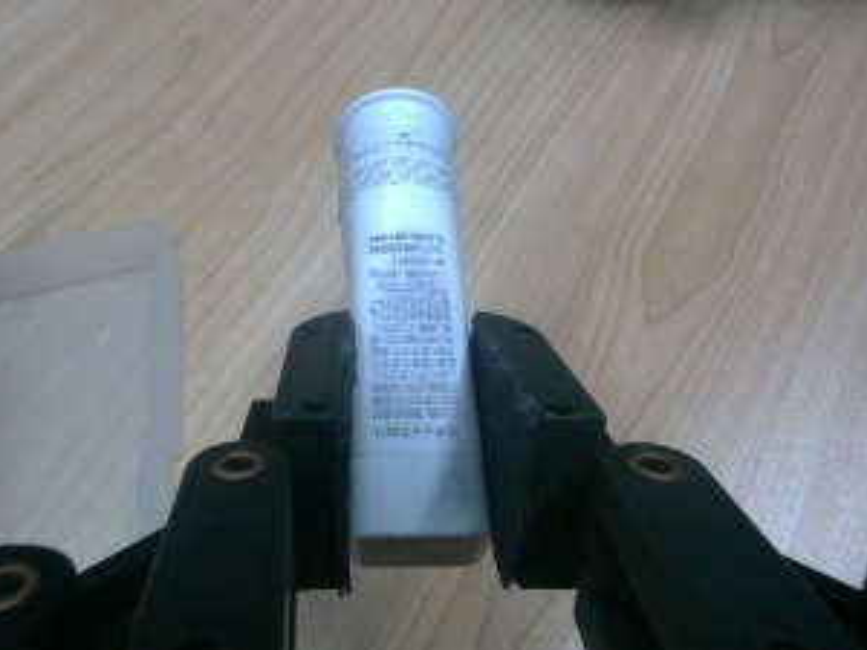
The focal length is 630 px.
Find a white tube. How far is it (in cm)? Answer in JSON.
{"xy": [406, 290], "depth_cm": 10.5}
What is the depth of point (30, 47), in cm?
29.5
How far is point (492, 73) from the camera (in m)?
0.239
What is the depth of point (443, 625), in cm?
14.5
